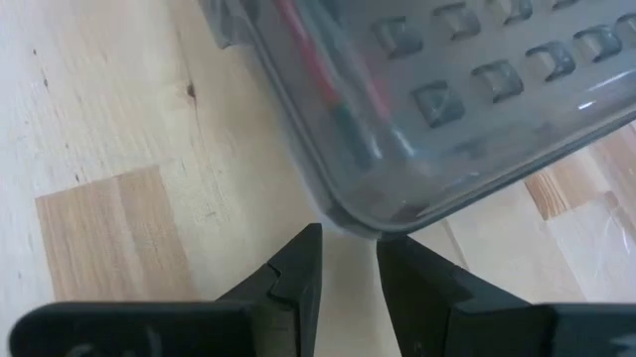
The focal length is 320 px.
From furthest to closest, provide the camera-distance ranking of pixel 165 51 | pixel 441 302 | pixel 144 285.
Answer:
pixel 165 51
pixel 144 285
pixel 441 302

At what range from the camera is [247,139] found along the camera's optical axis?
0.401ft

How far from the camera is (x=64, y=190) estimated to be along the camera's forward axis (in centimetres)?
10.5

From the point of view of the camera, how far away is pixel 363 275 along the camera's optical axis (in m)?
0.12

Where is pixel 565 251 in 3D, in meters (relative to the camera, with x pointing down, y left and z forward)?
(0.030, -0.105, 0.135)

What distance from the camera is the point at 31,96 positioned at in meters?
0.11

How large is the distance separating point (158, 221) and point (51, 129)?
0.05 m

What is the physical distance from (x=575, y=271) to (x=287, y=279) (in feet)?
0.44

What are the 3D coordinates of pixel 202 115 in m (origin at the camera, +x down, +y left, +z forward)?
(-0.025, 0.044, 0.121)

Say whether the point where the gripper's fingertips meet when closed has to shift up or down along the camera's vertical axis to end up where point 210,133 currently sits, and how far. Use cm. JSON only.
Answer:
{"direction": "up", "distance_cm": 3.6}

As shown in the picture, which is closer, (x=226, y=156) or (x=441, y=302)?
(x=441, y=302)

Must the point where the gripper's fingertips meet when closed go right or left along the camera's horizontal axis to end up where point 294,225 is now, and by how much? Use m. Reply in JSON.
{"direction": "left", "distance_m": 0.019}

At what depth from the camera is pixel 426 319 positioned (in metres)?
0.07

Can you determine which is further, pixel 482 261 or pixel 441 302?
pixel 482 261

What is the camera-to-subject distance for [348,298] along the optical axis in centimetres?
11.3

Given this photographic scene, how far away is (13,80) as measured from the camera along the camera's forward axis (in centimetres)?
11.2

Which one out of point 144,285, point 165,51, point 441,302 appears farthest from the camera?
point 165,51

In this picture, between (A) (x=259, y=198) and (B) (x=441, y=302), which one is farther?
(A) (x=259, y=198)

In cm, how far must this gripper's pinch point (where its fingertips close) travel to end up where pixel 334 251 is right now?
1.1

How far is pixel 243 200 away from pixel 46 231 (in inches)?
2.44

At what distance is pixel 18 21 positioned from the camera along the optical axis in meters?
0.12

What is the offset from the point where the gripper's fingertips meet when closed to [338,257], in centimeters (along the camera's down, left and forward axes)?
(0.9, 0.4, 0.7)

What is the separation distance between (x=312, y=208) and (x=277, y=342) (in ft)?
0.25

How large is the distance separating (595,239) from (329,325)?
12.4 centimetres

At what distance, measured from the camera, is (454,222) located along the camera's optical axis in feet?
0.42

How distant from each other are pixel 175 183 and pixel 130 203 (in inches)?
0.61

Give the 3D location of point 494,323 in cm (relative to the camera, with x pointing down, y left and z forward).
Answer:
(2.1, -2.5, 4.6)
